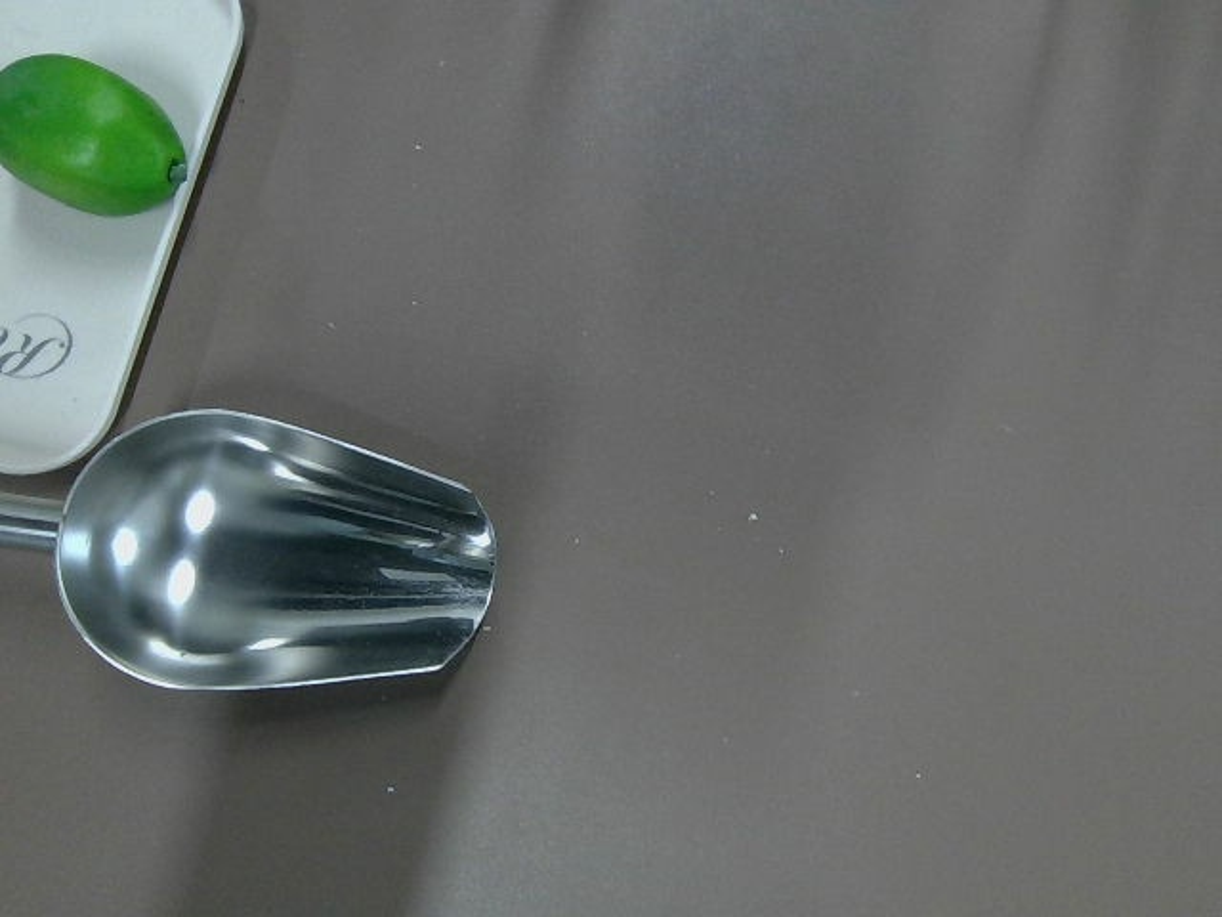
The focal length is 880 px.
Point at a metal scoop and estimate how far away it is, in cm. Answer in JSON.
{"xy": [239, 549], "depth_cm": 32.9}
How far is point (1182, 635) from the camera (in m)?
0.354
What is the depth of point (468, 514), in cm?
34.2
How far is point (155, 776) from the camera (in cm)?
34.2
